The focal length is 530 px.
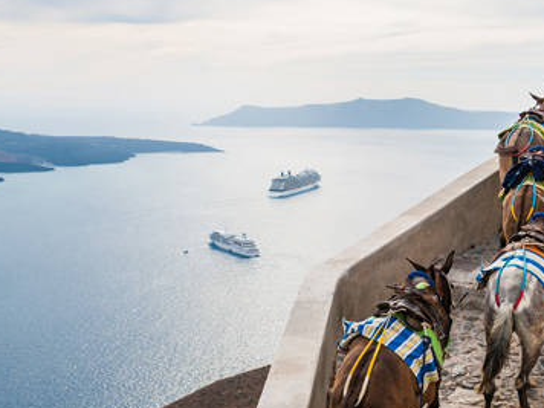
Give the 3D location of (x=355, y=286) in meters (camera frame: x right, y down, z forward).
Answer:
(1.00, 0.96, 6.15)

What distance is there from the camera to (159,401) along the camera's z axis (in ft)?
198

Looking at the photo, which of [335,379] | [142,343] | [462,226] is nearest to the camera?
[335,379]

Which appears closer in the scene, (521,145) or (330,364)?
(330,364)

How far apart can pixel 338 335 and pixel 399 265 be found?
1576 mm

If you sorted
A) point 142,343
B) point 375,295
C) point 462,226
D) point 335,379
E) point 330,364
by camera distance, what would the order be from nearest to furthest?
point 335,379 < point 330,364 < point 375,295 < point 462,226 < point 142,343

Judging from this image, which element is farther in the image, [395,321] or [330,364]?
[330,364]

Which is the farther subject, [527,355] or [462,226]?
[462,226]

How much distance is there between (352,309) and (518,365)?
6.51 ft

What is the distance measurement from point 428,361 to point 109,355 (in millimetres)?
74072

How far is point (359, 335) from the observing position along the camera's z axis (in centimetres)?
418

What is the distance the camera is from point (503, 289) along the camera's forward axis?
4447mm

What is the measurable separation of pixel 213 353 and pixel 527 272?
213 ft

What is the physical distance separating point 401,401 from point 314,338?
1353 mm

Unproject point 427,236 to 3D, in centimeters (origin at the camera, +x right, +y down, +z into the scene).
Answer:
(231, 48, 759)

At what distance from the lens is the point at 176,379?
64.5 meters

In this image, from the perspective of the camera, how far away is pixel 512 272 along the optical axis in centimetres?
447

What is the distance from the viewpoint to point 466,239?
8638 millimetres

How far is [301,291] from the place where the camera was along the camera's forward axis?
5.67 metres

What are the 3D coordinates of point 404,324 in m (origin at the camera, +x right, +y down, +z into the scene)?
(1.07, 0.97, 4.17)

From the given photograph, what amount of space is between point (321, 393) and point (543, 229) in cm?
275

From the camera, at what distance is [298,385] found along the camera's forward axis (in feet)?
14.8

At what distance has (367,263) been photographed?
20.8 feet
